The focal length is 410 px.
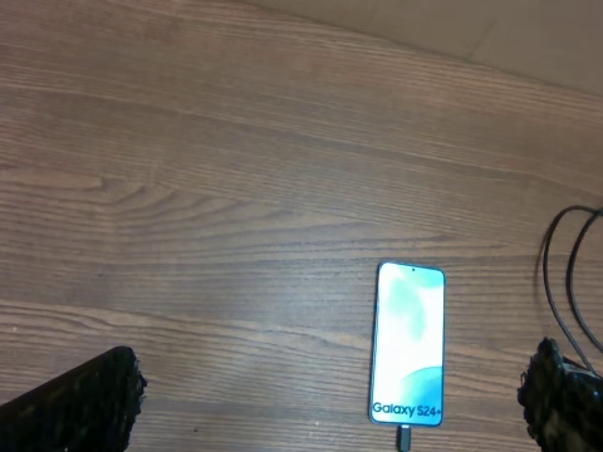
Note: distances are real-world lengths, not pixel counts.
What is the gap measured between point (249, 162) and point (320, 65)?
6.27 inches

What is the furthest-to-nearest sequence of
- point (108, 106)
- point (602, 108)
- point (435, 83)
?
point (602, 108)
point (435, 83)
point (108, 106)

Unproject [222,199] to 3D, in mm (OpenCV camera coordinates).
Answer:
(-80, -28, 431)

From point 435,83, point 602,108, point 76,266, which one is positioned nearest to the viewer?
point 76,266

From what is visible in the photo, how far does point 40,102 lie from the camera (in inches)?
16.99

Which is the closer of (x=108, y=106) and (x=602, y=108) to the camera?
(x=108, y=106)

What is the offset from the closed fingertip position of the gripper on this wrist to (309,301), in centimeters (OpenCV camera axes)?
(0.1, 4.3, 31.8)

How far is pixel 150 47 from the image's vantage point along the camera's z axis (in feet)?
1.540

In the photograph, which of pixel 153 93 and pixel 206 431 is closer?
pixel 206 431

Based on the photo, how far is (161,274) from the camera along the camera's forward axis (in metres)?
0.399

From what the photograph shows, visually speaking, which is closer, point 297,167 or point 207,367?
point 207,367

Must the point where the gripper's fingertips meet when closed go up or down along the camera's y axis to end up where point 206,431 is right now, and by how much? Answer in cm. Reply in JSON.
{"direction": "down", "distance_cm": 14.7}

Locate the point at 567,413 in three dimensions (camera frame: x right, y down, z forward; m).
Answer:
(0.054, 0.039, 0.078)

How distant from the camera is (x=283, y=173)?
1.475ft

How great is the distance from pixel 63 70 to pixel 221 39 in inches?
6.66

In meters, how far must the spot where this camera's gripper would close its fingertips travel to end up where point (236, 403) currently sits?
0.316

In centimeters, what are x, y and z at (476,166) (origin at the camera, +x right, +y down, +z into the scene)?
(22.0, -7.5, 49.3)

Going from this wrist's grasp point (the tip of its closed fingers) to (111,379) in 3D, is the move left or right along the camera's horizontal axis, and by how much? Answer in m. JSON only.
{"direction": "left", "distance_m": 0.048}

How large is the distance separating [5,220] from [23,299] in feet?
0.249

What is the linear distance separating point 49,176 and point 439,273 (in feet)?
1.321

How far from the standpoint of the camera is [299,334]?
40.2 centimetres

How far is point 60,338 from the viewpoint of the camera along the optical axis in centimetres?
37.2

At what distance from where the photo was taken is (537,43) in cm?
49.9

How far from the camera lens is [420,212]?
1.514 ft

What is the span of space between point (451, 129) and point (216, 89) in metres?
0.289

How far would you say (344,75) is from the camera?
1.643 feet

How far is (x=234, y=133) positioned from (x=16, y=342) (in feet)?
0.902
